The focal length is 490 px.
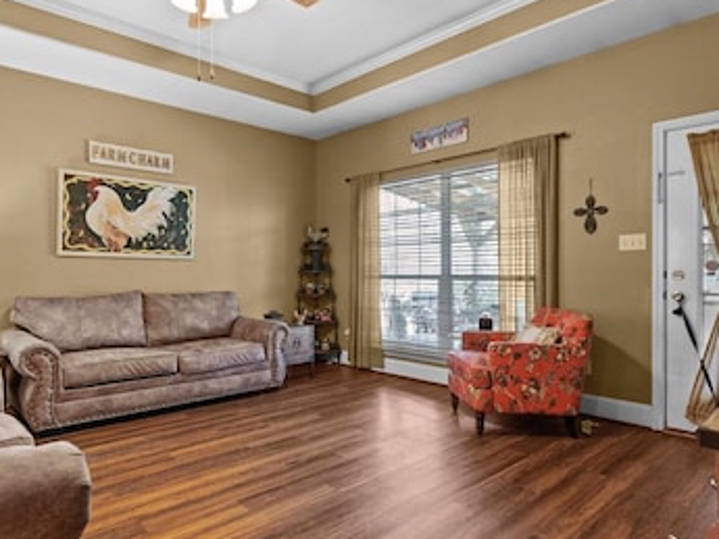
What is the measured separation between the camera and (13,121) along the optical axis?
356 cm

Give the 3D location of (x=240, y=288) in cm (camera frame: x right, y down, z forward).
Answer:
(-136, 21, 523)

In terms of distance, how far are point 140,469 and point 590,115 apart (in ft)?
13.0

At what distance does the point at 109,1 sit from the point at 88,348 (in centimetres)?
266

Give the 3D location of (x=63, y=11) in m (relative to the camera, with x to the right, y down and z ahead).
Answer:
(-2.16, -1.87, 3.19)

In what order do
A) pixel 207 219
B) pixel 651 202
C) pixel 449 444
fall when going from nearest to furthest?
1. pixel 449 444
2. pixel 651 202
3. pixel 207 219

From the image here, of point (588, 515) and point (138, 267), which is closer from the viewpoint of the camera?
point (588, 515)

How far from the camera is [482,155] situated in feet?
15.1

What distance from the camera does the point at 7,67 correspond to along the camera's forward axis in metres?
3.51

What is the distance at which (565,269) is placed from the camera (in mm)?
4166

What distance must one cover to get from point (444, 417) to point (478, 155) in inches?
91.6

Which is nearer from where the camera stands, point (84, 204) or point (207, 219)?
point (84, 204)

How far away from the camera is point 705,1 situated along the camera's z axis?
3.32m

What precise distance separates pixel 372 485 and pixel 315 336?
3.20 meters

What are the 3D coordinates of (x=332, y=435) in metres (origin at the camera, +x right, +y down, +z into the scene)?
(-0.22, 1.10, 3.24)

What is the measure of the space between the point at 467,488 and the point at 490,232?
2621mm

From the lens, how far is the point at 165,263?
4.56m

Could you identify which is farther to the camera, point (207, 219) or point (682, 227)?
point (207, 219)

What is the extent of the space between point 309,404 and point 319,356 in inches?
66.4

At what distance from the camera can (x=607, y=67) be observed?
12.9 feet

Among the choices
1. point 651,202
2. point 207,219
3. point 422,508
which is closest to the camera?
point 422,508

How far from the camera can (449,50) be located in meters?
4.00

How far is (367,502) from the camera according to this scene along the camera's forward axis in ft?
7.67
